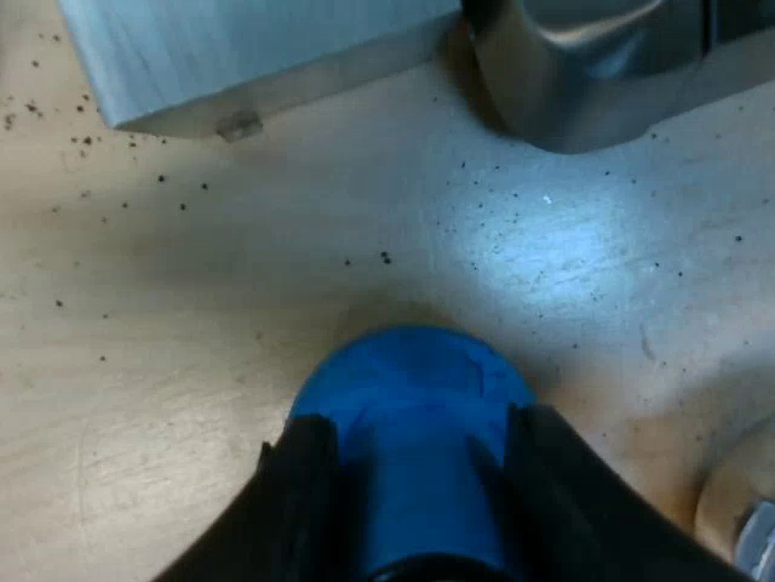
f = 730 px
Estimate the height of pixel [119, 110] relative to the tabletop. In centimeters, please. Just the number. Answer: 5.1
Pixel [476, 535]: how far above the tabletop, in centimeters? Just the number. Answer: 7.1
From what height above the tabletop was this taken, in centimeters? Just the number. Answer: 15.1
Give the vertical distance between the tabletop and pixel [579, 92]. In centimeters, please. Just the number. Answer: 4.4
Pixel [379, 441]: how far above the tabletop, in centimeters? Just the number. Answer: 4.8
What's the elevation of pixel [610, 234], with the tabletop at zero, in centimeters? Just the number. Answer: 0.0
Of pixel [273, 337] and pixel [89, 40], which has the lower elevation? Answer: pixel [273, 337]
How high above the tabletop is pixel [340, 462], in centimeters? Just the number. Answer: 4.6
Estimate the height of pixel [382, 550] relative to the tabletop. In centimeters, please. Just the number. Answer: 7.1
